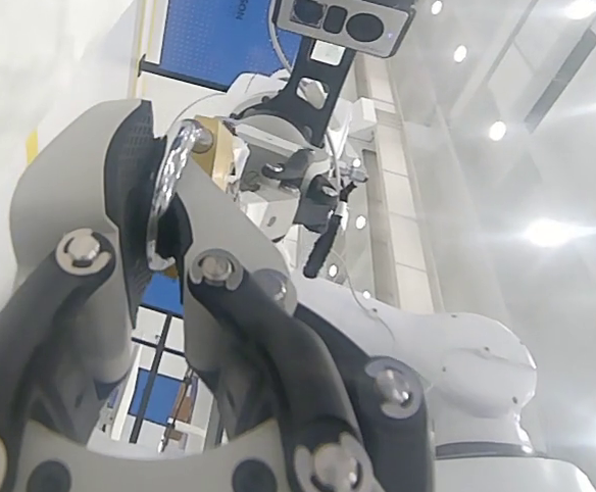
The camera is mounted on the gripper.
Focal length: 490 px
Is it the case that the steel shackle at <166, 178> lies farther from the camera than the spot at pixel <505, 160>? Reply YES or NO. NO
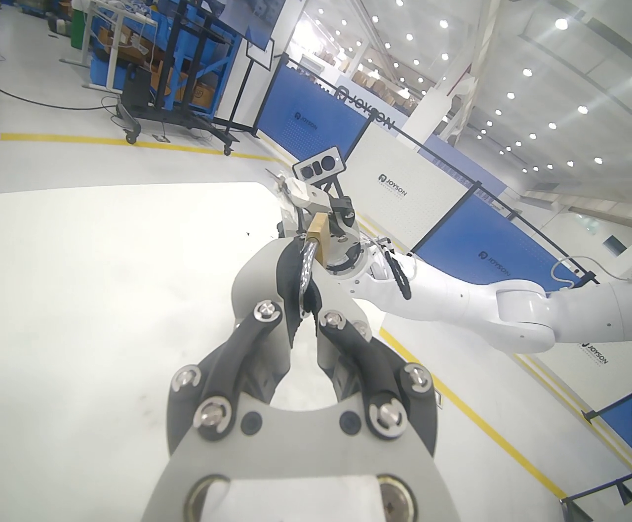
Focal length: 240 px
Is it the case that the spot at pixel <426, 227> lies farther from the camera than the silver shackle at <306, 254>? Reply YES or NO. YES
